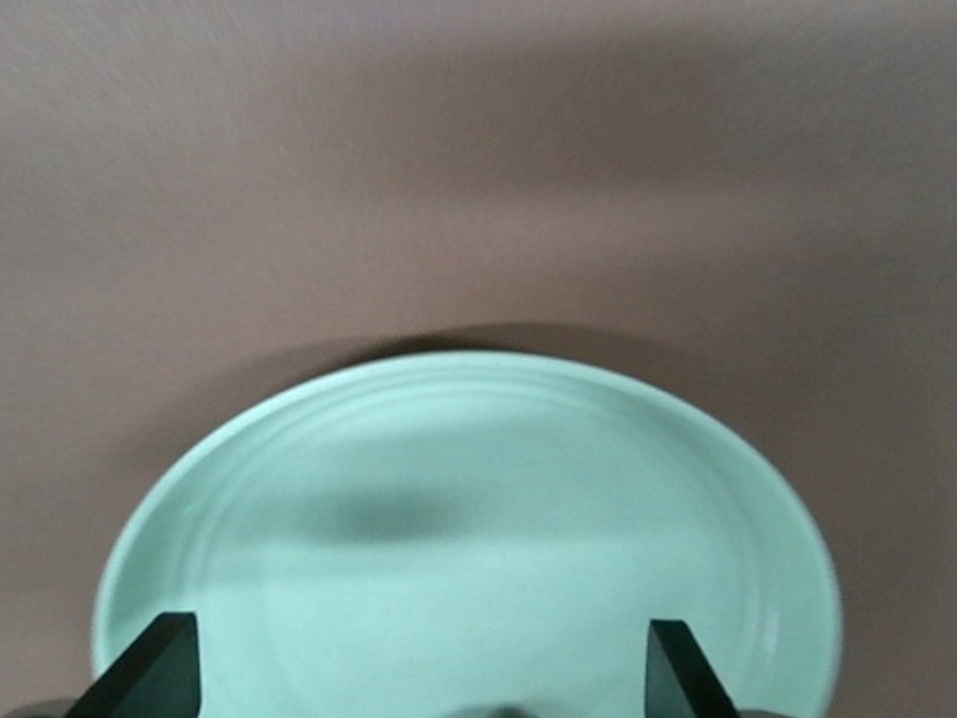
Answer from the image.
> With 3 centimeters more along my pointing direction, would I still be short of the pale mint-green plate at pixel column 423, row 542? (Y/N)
Y
